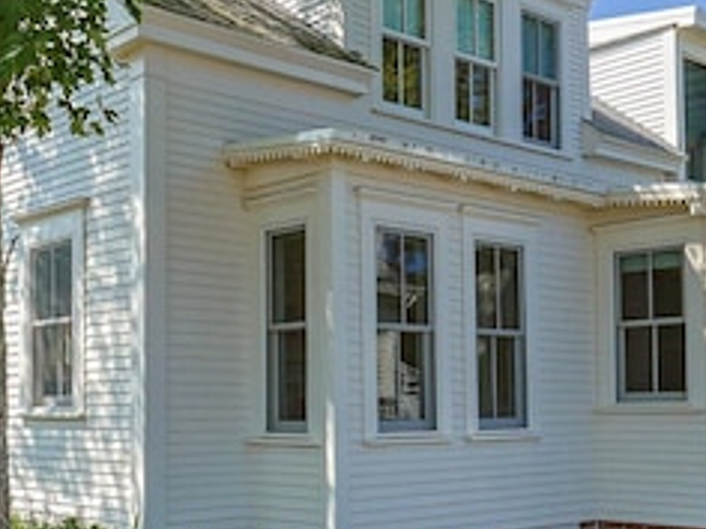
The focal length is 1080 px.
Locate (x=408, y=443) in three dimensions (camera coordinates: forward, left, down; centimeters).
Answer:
(946, -47, 157)

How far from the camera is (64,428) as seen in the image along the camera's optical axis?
32.3ft

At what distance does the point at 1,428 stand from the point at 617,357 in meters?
7.67

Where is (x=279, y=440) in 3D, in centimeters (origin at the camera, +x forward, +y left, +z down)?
(927, 64, 153)

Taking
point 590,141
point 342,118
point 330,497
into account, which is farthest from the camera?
point 590,141

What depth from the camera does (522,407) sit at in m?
10.7

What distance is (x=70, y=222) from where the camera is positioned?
998cm

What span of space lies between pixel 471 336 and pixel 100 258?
137 inches

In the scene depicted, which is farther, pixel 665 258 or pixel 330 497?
pixel 665 258

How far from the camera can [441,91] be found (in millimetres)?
11700

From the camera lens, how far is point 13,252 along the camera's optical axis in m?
10.8

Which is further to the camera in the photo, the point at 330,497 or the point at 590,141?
the point at 590,141

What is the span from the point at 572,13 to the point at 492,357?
4.76m

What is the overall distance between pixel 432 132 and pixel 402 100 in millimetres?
463

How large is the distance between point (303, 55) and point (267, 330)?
2627 mm

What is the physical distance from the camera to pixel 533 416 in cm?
1076

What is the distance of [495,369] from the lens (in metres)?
10.6

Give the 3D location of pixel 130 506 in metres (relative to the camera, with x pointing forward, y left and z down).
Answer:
(8.94, 1.89, 2.05)

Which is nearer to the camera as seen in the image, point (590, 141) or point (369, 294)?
point (369, 294)

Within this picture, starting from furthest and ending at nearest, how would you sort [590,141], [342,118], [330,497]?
[590,141] → [342,118] → [330,497]

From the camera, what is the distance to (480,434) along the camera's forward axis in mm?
10139

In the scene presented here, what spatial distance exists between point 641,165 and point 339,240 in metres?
6.13

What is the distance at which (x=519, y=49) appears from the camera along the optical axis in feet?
40.9
